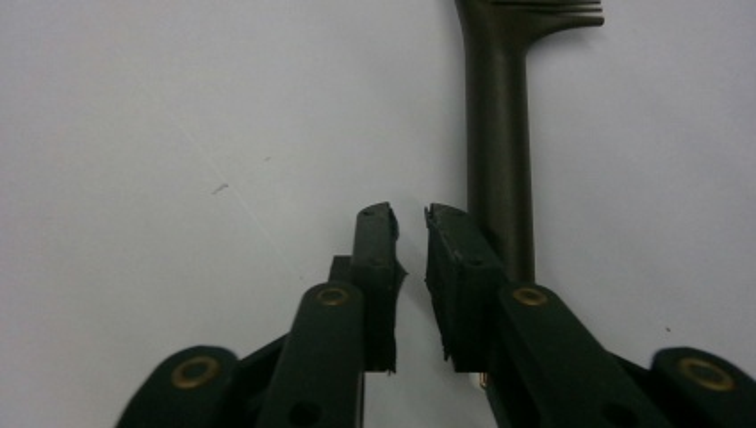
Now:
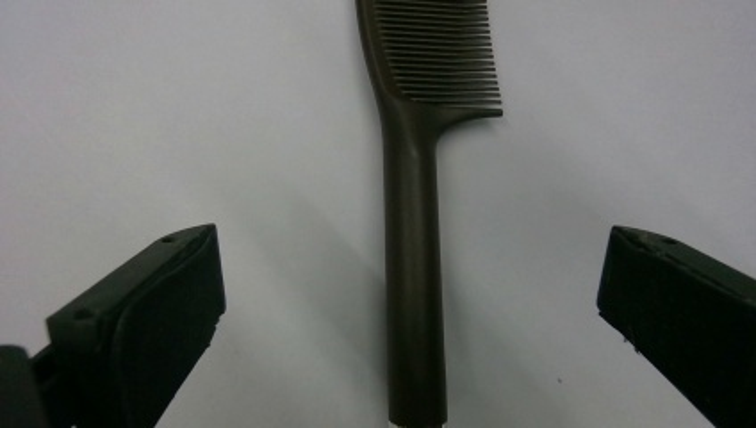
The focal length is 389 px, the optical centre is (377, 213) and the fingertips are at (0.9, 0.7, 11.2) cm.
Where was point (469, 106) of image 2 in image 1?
[566, 13]
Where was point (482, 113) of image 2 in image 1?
[580, 21]
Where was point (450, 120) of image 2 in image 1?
[543, 29]
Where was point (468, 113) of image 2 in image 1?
[564, 21]
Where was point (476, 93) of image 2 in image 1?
[574, 2]
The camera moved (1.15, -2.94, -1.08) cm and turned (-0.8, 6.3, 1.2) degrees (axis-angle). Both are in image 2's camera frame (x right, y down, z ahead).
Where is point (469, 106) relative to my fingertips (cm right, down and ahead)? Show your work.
In image 1: (566, 13)
Lens distortion: small
Corrected for the turn = (566, 13) rotated by (0.8, -6.3, -1.2) degrees = (513, 12)
Shift in y = 12 − 106 = -94 px
Pixels from centre = 12 − 213 = -201 px
Depth = (focal length × move down − pixels from centre × move ahead) / shift = (389 × (-2.94) − (-201) × (-1.08)) / (-94) = (-1143.66 − 217.08) / (-94) = -1360.74 / (-94) = 14.5 cm
Right of the camera = (x − centre x) × depth / focal length = (469 − 377) × 14.5 / 389 = 3.4 cm
Down from the camera = (y − centre y) × depth / focal length = (106 − 213) × 14.5 / 389 = -4.0 cm
Offset = (right, down, depth) − fingertips = (3.4, -4.0, 14.5) − (0.9, 0.7, 11.2) = (2.5, -4.7, 3.3) cm
Would closing now pinch that exact spot? no
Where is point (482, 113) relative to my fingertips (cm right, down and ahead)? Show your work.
In image 1: (580, 21)
Lens distortion: small
Corrected for the turn = (580, 21) rotated by (0.8, -6.3, -1.2) degrees = (526, 20)
Shift in y = 20 − 113 = -93 px
Pixels from centre = 20 − 213 = -193 px
Depth = (focal length × move down − pixels from centre × move ahead) / shift = (389 × (-2.94) − (-193) × (-1.08)) / (-93) = (-1143.66 − 208.44) / (-93) = -1352.1 / (-93) = 14.5 cm
Right of the camera = (x − centre x) × depth / focal length = (482 − 377) × 14.5 / 389 = 3.9 cm
Down from the camera = (y − centre y) × depth / focal length = (113 − 213) × 14.5 / 389 = -3.7 cm
Offset = (right, down, depth) − fingertips = (3.9, -3.7, 14.5) − (0.9, 0.7, 11.2) = (3.0, -4.4, 3.3) cm
Would closing now pinch that exact spot? no
